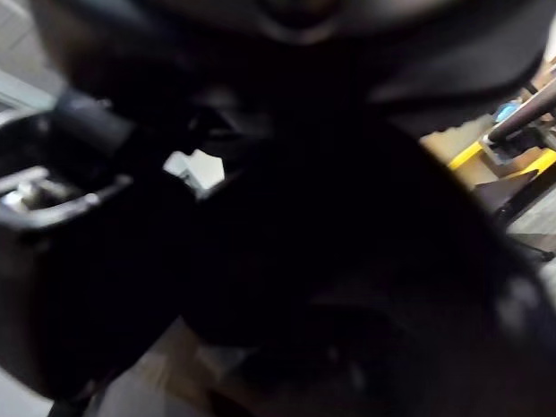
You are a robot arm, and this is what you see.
**Depth to the surface at (204, 411), please.**
Depth: 6.0 centimetres.

**Depth to the surface at (534, 320), please.**
Depth: 4.5 centimetres.

**Depth to the surface at (365, 404), please.**
Depth: 4.9 centimetres.

